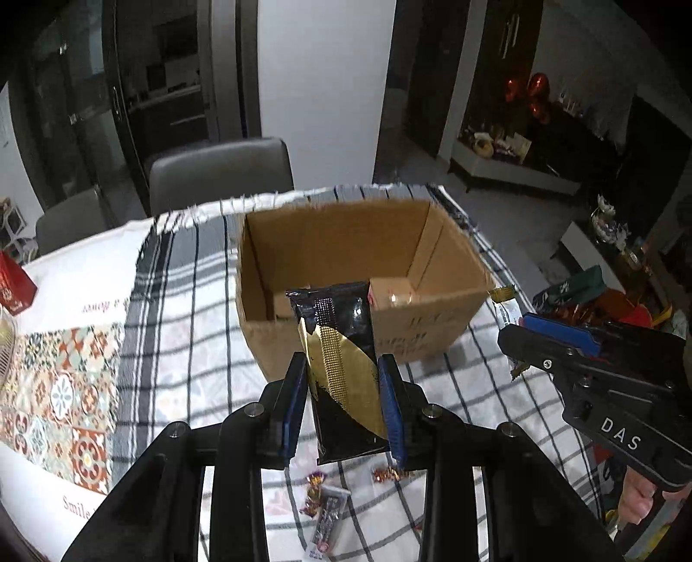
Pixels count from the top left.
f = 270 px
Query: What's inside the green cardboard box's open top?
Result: The cardboard box is brown, not green.
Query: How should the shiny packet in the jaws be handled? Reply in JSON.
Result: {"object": "shiny packet", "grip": "gentle but firm", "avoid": "squeezing hard enough to crush or tear it"}
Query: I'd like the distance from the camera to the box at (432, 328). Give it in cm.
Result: 25.4 cm
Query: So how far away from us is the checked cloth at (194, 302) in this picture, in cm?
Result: 37.3 cm
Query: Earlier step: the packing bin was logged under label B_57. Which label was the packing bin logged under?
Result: The packing bin was logged under label B_57.
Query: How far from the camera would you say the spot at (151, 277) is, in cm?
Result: 39.7 cm
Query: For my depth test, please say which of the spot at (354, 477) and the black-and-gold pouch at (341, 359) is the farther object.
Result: the spot at (354, 477)
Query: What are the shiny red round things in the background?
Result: They look like balloons.
